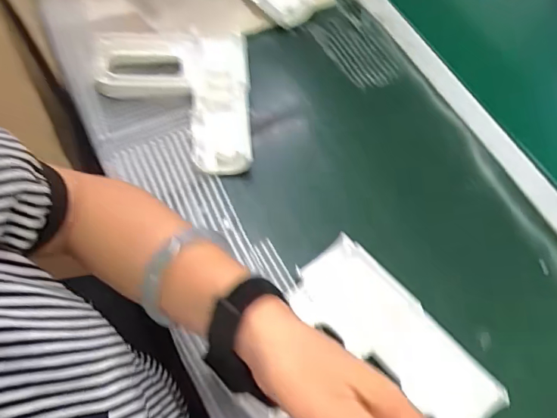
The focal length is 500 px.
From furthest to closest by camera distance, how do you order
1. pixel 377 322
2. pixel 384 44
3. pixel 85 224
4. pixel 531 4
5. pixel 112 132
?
pixel 531 4 → pixel 384 44 → pixel 112 132 → pixel 377 322 → pixel 85 224

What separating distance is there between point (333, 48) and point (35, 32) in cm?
37.1

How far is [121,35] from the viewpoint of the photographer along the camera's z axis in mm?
643

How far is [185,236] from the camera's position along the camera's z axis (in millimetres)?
342

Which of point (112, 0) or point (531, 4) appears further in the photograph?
point (531, 4)

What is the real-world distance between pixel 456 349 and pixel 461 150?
0.795 ft

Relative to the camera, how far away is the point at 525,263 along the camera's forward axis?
1.741ft

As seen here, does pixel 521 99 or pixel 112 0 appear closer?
pixel 112 0

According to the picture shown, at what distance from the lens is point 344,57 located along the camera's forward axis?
67.3 cm

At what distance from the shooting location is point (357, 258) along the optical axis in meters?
0.497

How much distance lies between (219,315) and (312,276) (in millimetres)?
227

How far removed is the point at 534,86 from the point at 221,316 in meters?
1.321

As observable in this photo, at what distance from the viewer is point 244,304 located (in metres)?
0.289

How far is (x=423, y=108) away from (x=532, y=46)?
33.01 inches

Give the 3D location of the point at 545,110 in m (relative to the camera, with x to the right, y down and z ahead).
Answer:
(0.737, -0.273, 1.370)

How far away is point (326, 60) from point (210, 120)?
17.9 centimetres

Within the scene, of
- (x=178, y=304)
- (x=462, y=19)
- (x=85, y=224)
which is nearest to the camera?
(x=178, y=304)

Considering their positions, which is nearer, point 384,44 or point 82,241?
point 82,241

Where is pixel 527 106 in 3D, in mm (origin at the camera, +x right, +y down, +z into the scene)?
(699, -288, 1394)

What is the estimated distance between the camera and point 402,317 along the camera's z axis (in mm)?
480

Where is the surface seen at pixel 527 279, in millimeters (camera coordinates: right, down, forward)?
(264, 74, 526)

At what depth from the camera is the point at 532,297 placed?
51.8 cm

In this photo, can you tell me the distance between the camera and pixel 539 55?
1261 mm
